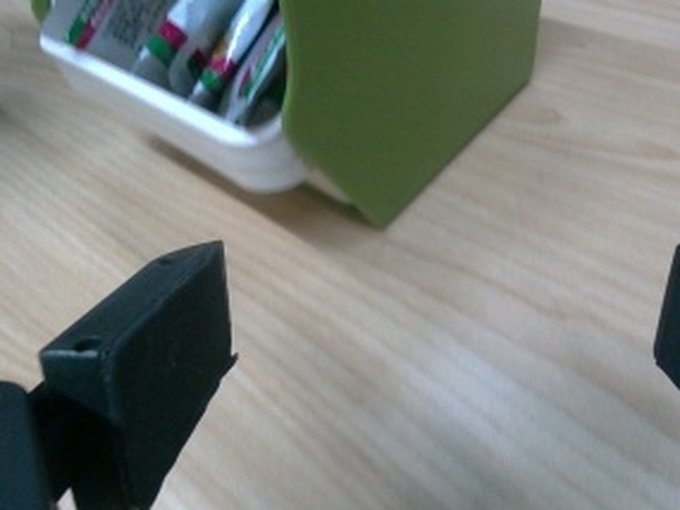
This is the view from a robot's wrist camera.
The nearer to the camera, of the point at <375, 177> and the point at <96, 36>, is the point at <375, 177>.
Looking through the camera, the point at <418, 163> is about 19.0 centimetres away.
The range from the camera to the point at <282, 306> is 18.2 centimetres.
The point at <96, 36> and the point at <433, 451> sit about 18.7 centimetres from each other.
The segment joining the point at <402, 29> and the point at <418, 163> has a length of 5.3 centimetres.
